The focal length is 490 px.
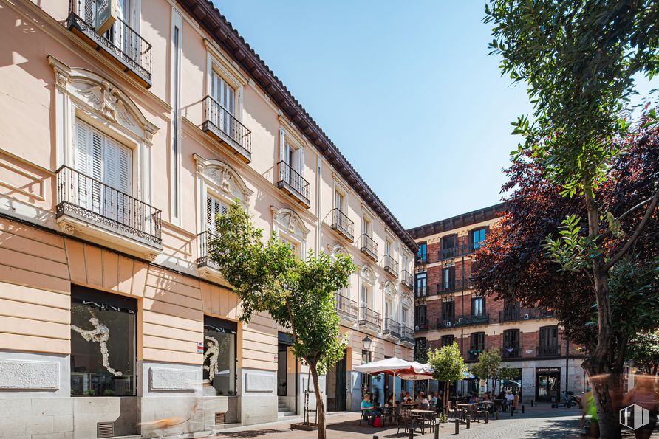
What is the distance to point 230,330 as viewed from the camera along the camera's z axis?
1536 centimetres

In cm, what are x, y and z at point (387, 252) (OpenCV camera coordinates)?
(388, 222, 3291)

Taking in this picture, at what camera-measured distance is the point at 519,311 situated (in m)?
40.9

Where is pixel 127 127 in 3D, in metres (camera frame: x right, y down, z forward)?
(-4.81, -2.20, 11.73)

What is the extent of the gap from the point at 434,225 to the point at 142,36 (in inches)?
1533

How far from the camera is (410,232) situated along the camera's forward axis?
50281 mm

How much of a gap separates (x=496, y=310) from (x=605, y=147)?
38.2 metres

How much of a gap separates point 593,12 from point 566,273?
1000cm

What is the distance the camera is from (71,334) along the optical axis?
10055 mm

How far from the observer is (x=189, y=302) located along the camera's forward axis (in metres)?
13.4

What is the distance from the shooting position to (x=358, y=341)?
83.5 ft

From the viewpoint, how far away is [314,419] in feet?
59.1

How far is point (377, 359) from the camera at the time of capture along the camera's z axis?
28.2 meters

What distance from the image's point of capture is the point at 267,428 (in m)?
14.8

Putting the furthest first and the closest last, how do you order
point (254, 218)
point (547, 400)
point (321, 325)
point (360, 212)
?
point (547, 400) > point (360, 212) > point (254, 218) > point (321, 325)

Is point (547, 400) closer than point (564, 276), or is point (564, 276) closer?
point (564, 276)

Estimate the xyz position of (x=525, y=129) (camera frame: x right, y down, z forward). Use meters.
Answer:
(2.78, -1.28, 6.98)

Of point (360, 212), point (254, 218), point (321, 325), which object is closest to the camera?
point (321, 325)

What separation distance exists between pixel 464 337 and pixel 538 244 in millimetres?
31923

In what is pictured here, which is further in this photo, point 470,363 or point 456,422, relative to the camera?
point 470,363

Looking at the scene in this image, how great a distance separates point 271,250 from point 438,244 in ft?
124

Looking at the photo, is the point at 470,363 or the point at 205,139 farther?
the point at 470,363

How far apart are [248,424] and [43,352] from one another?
7614 millimetres
